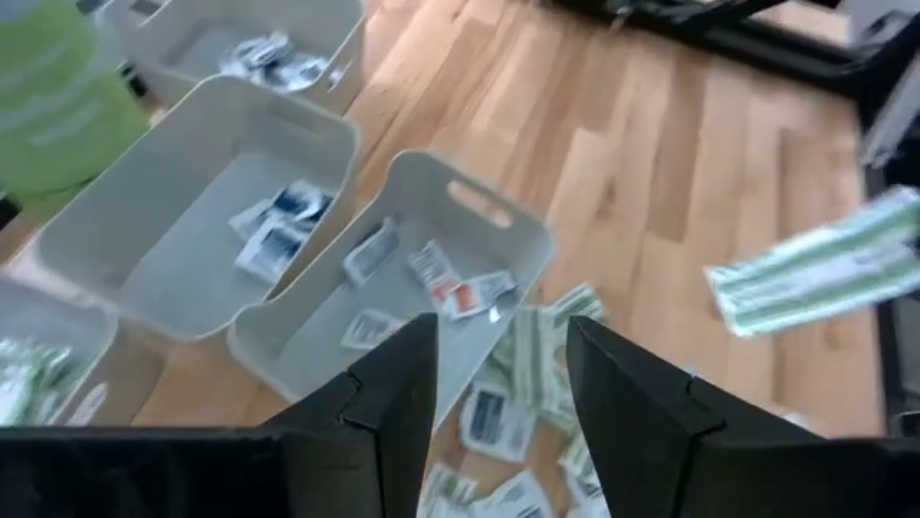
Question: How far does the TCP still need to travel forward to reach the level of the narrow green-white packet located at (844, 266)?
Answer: 3.7 inches

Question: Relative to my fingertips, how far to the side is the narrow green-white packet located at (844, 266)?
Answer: 6.2 inches to the right

